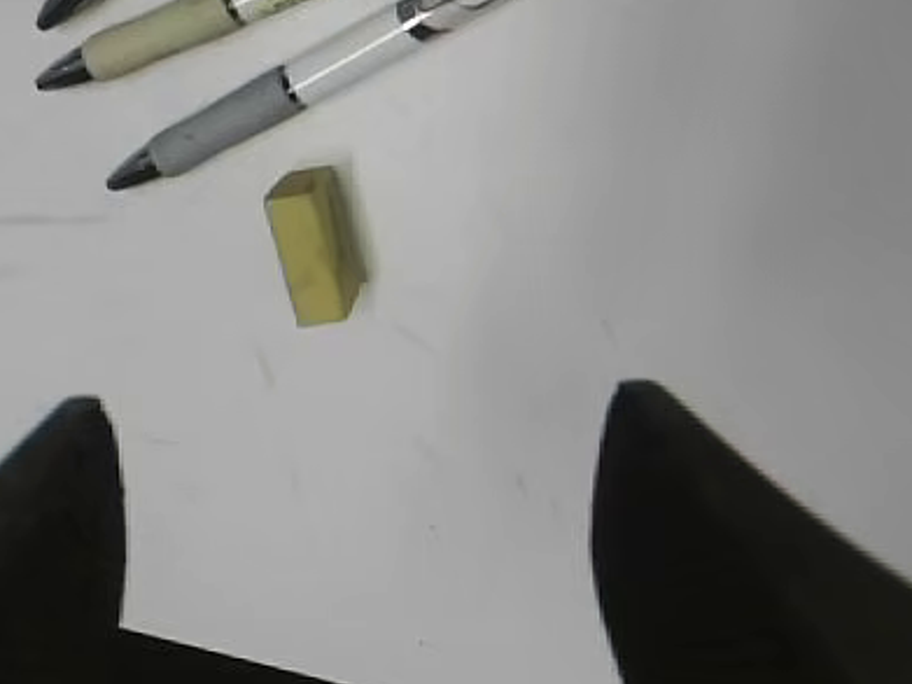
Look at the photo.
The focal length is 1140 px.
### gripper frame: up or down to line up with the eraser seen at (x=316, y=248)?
down

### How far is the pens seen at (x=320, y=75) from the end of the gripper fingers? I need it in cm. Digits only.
15.2

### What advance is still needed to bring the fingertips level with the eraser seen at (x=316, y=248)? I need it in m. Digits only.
0.132

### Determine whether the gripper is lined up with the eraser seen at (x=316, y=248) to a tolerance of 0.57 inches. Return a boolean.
false

